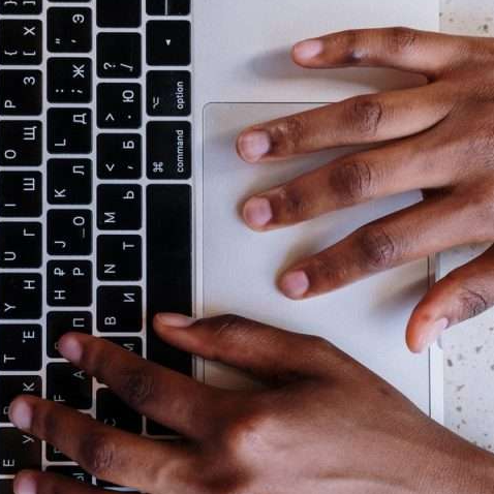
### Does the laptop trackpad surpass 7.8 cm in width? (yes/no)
yes

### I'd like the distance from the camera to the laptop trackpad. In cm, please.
approximately 31.5 cm

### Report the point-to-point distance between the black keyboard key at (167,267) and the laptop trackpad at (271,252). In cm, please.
approximately 3.8 cm

